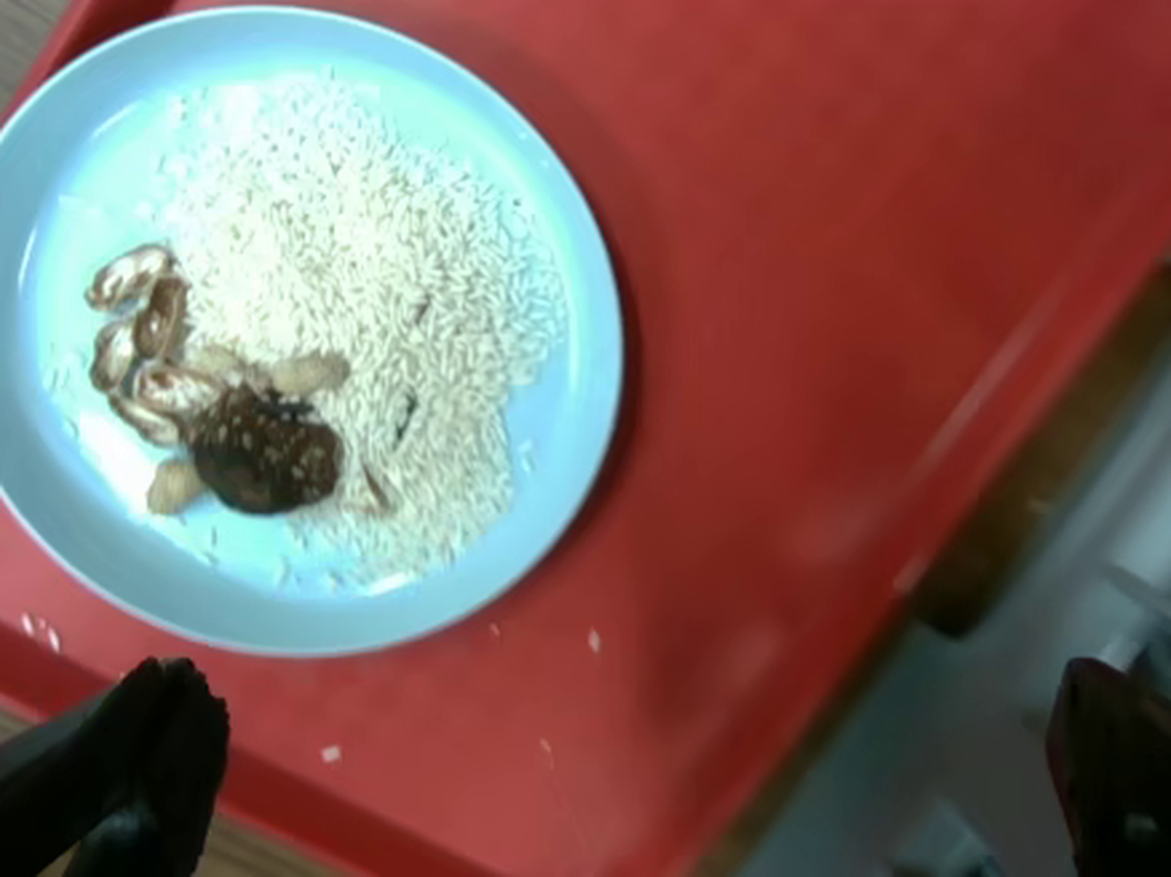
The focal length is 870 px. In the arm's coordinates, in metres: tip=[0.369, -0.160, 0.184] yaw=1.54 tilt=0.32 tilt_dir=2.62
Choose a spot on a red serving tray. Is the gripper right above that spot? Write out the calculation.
Red serving tray: pixel (904, 233)
Going straight down, the gripper lands at: (548, 400)
Offset right in the picture: about 0.116 m
Offset up in the picture: about 0.053 m
Picture right, in the arm's axes = (cos(yaw), sin(yaw)) = (cos(1.54), sin(1.54)) = (0.031, 1.000)
Picture up, in the arm's axes = (-sin(yaw), cos(yaw)) = (-1.000, 0.031)
Move = offset right * picture right + offset up * picture up = 0.116 * (0.031, 1.000) + 0.053 * (-1.000, 0.031) = (-0.049, 0.118) m
Goal = tip + move = (0.369, -0.160) + (-0.049, 0.118) = (0.320, -0.042) m
Distance to move = sqrt((-0.049)^2 + 0.118^2) = 0.128 m
Lined up (within 0.02 m)? 0.128 >= 0.02, so no
